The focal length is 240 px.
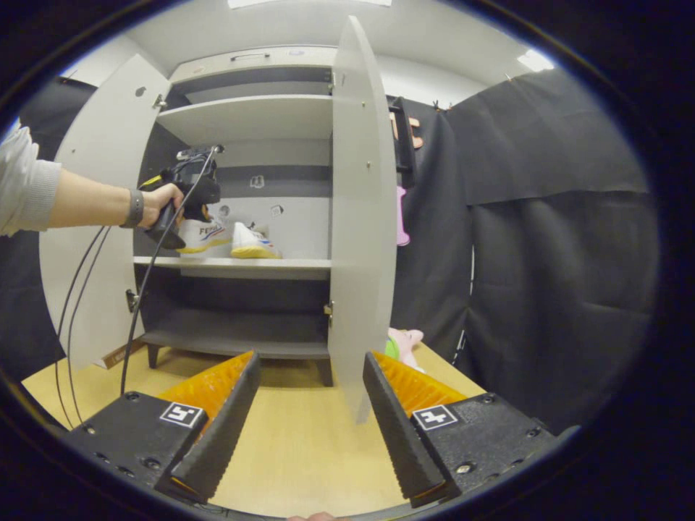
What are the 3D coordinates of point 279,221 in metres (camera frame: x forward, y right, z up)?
(0.677, -0.206, 0.136)

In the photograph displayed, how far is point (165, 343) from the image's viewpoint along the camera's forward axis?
34.6cm

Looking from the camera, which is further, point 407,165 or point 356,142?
point 356,142

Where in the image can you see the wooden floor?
[295,449]

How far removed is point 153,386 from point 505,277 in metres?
1.296

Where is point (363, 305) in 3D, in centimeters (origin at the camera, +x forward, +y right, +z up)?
(24.4, 1.8, -5.4)

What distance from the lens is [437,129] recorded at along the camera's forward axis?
1.009m

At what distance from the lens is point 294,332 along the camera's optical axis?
1.654ft

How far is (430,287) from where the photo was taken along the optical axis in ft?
3.410

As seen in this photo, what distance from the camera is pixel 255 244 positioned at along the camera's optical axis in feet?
1.394

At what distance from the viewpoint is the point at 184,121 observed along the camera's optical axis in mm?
410

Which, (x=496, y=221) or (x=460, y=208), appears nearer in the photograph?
(x=496, y=221)

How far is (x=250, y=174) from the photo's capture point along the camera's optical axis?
25.34 inches

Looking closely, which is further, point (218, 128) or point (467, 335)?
point (467, 335)

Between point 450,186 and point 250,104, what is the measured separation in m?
0.958

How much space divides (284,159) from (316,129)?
155mm

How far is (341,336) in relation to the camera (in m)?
0.337

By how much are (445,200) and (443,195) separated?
0.096 ft
